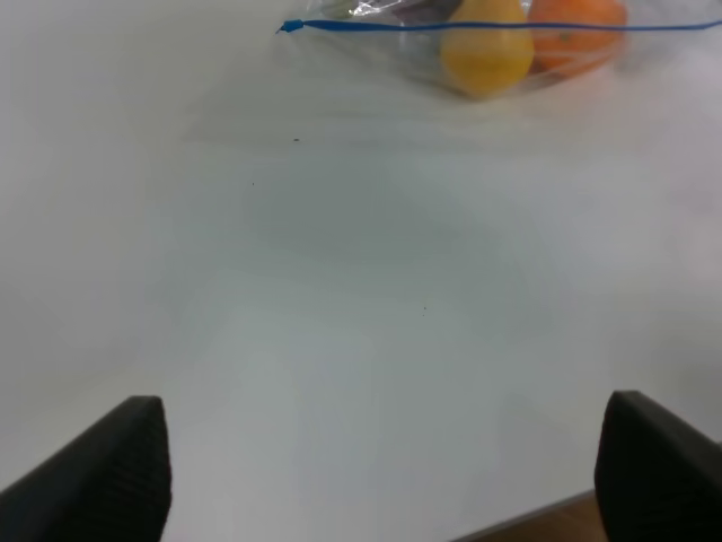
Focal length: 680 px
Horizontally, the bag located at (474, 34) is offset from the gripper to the right.
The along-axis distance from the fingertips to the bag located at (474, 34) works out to 39.2 centimeters.
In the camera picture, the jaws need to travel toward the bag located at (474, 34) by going up.
